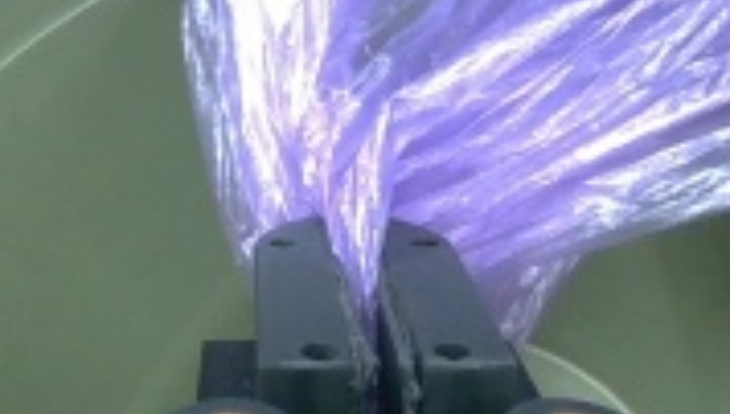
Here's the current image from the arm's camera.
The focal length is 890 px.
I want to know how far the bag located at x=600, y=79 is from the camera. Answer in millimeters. 115 millimeters
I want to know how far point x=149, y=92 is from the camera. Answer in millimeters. 242 millimeters
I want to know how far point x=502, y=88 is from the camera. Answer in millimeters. 116 millimeters
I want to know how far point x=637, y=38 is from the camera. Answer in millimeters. 119 millimeters
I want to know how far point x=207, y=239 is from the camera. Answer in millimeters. 264 millimeters
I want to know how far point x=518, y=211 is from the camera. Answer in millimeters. 104 millimeters
